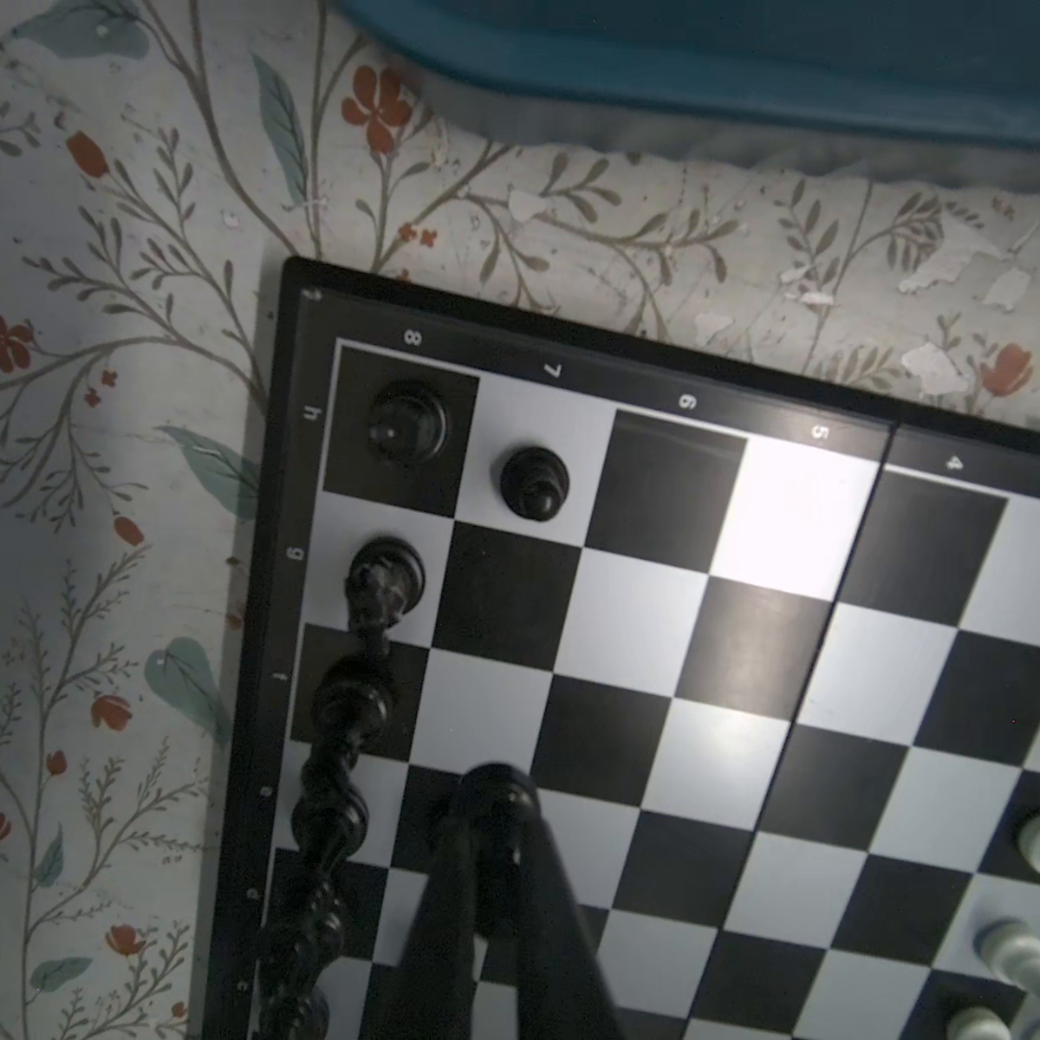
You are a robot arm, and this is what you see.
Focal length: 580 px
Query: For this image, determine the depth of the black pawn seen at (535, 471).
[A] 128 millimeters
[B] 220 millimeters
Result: [A] 128 millimeters
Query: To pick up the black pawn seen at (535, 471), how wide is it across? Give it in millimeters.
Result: 15 millimeters
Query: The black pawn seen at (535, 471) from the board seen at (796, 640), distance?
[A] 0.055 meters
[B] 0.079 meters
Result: [B] 0.079 meters
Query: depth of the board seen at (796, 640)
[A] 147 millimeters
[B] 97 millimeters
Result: [A] 147 millimeters
